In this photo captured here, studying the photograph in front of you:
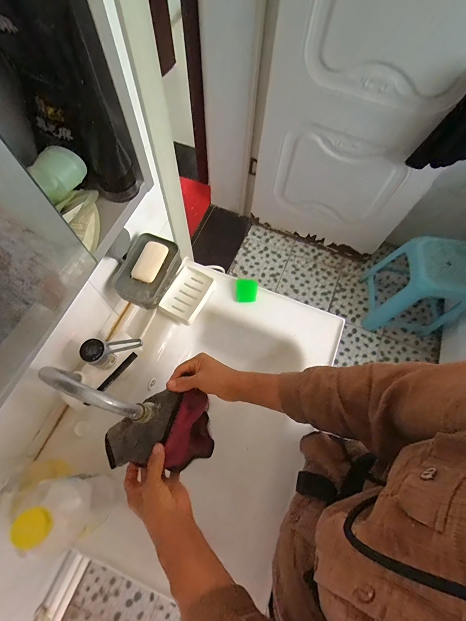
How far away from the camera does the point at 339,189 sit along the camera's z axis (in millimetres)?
1365

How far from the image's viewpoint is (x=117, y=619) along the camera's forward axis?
42.23 inches

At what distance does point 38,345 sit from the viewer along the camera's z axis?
24.7cm

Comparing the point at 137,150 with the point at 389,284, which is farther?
the point at 389,284

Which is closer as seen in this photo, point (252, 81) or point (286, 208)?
point (252, 81)

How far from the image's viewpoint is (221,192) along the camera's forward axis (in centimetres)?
173.2

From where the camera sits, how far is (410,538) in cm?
21.9

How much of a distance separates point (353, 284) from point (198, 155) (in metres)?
1.244

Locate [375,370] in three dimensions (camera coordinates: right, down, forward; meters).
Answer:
(0.204, 0.087, 0.417)

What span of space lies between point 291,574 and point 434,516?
0.907 feet

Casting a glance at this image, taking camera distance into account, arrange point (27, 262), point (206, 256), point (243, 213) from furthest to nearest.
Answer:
point (206, 256) > point (243, 213) > point (27, 262)

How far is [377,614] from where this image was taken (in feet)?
0.693

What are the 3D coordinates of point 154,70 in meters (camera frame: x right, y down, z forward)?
(-0.124, -0.379, 0.460)

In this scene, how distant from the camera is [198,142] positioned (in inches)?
68.76

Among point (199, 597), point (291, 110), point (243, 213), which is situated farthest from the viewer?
point (243, 213)

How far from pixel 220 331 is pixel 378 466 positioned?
0.417 meters

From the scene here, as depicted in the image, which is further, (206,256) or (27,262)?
(206,256)

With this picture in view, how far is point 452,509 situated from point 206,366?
13.64 inches

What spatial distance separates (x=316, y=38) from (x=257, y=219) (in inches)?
32.95

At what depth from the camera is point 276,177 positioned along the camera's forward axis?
1453 mm

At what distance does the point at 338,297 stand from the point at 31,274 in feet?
5.041

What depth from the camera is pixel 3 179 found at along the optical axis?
0.169 m

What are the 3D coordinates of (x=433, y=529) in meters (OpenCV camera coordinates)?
(0.145, 0.158, 0.210)
